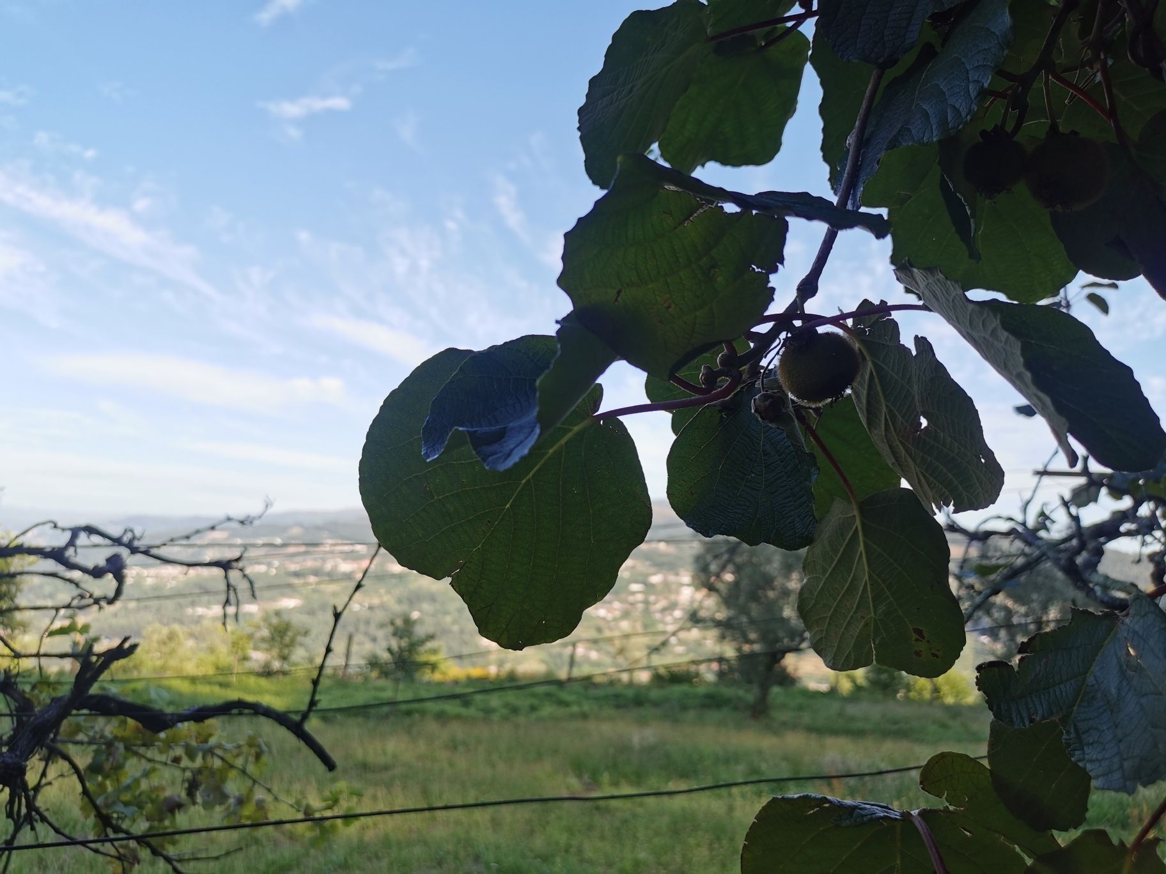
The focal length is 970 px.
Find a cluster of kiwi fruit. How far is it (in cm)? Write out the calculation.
Location: (1039, 168)
Endpoints: (963, 160), (1108, 176)
Size in pixels = √((1108 − 963)² + (176 − 160)²) = 146 px
Actual size ≈ 8.3 cm
Distance from the camera = focal length × actual size / size in pixels = 970 × 8.3 / 146 = 55.1 cm
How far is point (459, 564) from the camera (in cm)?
57.2
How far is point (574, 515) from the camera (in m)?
0.563
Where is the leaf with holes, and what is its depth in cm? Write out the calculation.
Location: (507, 513)
Endpoints: (365, 450), (622, 562)
Size in pixels = √((622 − 365)² + (562 − 450)²) = 280 px
Actual size ≈ 16.3 cm
Distance from the camera = focal length × actual size / size in pixels = 970 × 16.3 / 280 = 56.5 cm
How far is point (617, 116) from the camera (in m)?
0.619
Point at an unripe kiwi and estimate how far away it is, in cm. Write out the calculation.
Location: (817, 366)
Endpoints: (778, 377), (857, 353)
Size in pixels = √((857 − 778)² + (377 − 353)²) = 83 px
Actual size ≈ 4.3 cm
Distance from the camera = focal length × actual size / size in pixels = 970 × 4.3 / 83 = 50.3 cm
